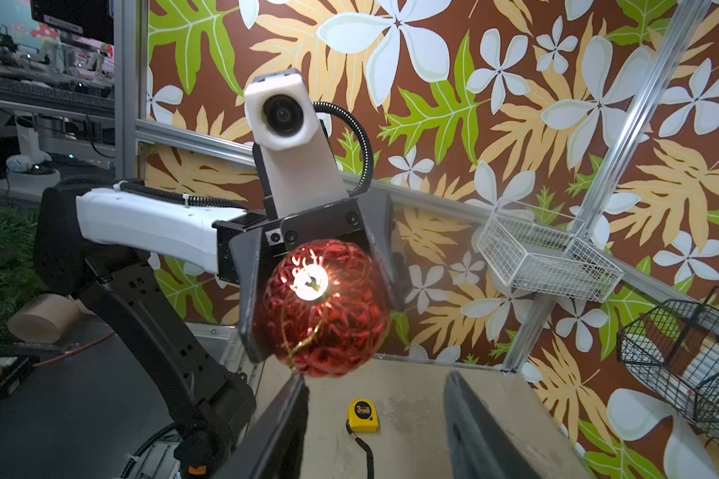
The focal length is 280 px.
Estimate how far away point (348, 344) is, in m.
0.106
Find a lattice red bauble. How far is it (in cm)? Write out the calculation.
Position in the image: (324, 298)
Endpoints: (267, 330), (384, 286)
Span in pixels = √((384 − 267)² + (330 − 286)²) = 125 px
True span ≈ 5.0 cm
Distance = focal length × true span ÷ span in pixels = 280 × 5.0 ÷ 125 = 11.2 cm
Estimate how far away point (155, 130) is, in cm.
51.2
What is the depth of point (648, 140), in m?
0.644
